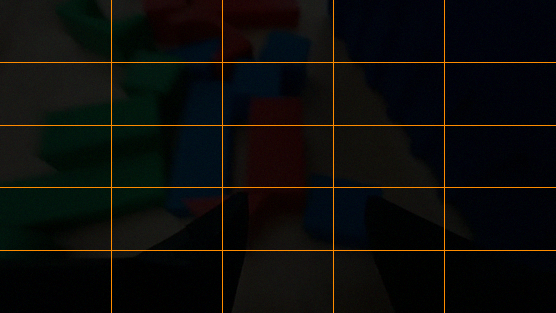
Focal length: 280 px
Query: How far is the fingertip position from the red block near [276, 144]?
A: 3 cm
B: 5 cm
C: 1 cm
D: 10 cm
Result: B: 5 cm
